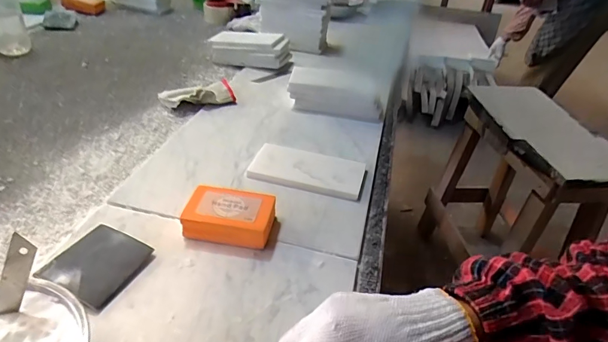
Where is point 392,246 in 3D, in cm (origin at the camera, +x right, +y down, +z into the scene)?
(34.7, 29.7, 157.5)

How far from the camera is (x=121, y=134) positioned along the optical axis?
2.096 feet

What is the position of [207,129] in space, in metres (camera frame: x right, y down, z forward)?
(-0.155, -0.067, 0.646)

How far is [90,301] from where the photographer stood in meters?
0.358

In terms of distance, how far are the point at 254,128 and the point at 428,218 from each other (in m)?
1.054

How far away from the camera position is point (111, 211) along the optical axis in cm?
46.9

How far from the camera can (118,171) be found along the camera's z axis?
1.809 feet

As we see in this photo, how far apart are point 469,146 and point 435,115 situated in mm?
1014

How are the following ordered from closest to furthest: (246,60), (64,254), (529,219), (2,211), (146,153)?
(64,254) → (2,211) → (146,153) → (246,60) → (529,219)

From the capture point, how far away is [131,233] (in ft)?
1.450

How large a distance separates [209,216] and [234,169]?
145mm

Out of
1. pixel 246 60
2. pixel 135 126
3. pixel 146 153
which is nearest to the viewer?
pixel 146 153

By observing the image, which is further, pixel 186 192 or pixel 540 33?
pixel 540 33

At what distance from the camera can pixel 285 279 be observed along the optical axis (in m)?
0.402

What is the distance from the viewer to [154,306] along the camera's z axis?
1.208 feet

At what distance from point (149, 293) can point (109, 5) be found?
1332 millimetres

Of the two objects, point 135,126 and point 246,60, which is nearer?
point 135,126

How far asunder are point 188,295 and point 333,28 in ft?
3.578

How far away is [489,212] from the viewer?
1.536 m

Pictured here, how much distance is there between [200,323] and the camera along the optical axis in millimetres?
356

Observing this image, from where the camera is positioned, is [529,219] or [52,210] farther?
[529,219]

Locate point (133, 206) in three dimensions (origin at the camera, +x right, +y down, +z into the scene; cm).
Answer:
(-20.5, 4.3, 48.1)

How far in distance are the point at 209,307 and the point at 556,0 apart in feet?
5.713
